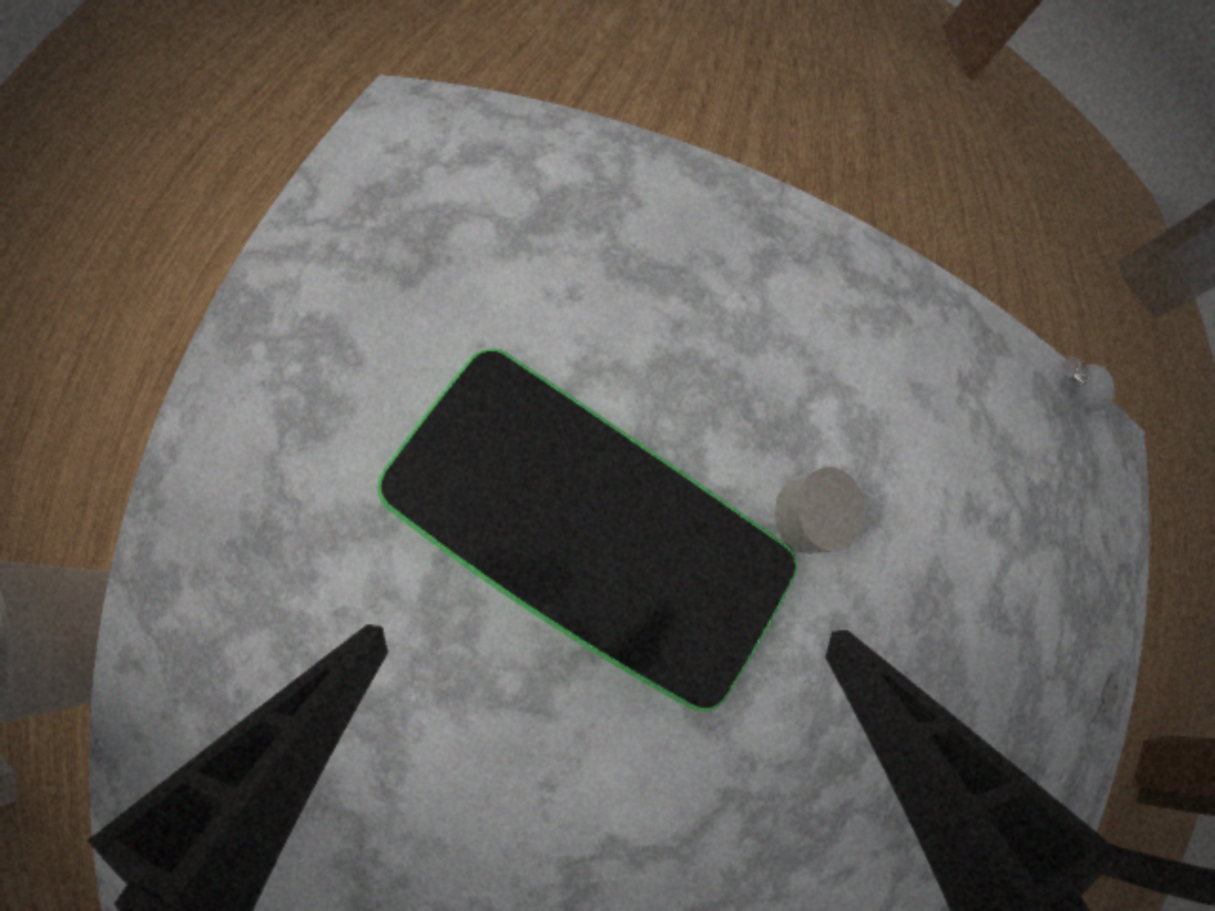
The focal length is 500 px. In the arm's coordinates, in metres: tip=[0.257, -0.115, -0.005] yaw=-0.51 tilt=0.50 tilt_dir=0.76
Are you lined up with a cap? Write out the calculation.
Cap: at (821, 511)
Going straight down, the gripper lands at: (577, 625)
Offset right in the picture ≈ 0.091 m
Offset up in the picture ≈ 0.042 m
Picture right, in the arm's axes = (cos(yaw), sin(yaw)) = (cos(-0.51), sin(-0.51)) = (0.873, -0.488)
Picture up, in the arm's axes = (-sin(yaw), cos(yaw)) = (0.488, 0.873)
Move = offset right × picture right + offset up × picture up = 0.091 × (0.873, -0.488) + 0.042 × (0.488, 0.873) = (0.100, -0.008) m
Goal = tip + move = (0.257, -0.115) + (0.100, -0.008) = (0.357, -0.123) m
Distance to move = √(0.100² + (-0.008)²) = 0.100 m
Lined up (within 0.02 m)? 0.100 ≥ 0.02, so no
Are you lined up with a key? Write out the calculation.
Key: at (1107, 697)
Going straight down, the gripper lands at: (577, 625)
Offset right in the picture ≈ 0.389 m
Offset up in the picture ≈ -0.102 m
Picture right, in the arm's axes = (cos(yaw), sin(yaw)) = (cos(-0.51), sin(-0.51)) = (0.873, -0.488)
Picture up, in the arm's axes = (-sin(yaw), cos(yaw)) = (0.488, 0.873)
Move = offset right × picture right + offset up × picture up = 0.389 × (0.873, -0.488) + (-0.102) × (0.488, 0.873) = (0.290, -0.279) m
Goal = tip + move = (0.257, -0.115) + (0.290, -0.279) = (0.547, -0.394) m
Distance to move = √(0.290² + (-0.279)²) = 0.402 m
Lined up (within 0.02 m)? 0.402 ≥ 0.02, so no
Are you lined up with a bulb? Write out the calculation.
Bulb: at (1090, 384)
Going straight down, the gripper lands at: (577, 625)
Offset right in the picture ≈ 0.351 m
Offset up in the picture ≈ 0.128 m
Picture right, in the arm's axes = (cos(yaw), sin(yaw)) = (cos(-0.51), sin(-0.51)) = (0.873, -0.488)
Picture up, in the arm's axes = (-sin(yaw), cos(yaw)) = (0.488, 0.873)
Move = offset right × picture right + offset up × picture up = 0.351 × (0.873, -0.488) + 0.128 × (0.488, 0.873) = (0.369, -0.060) m
Goal = tip + move = (0.257, -0.115) + (0.369, -0.060) = (0.626, -0.175) m
Distance to move = √(0.369² + (-0.060)²) = 0.374 m
Lined up (within 0.02 m)? 0.374 ≥ 0.02, so no
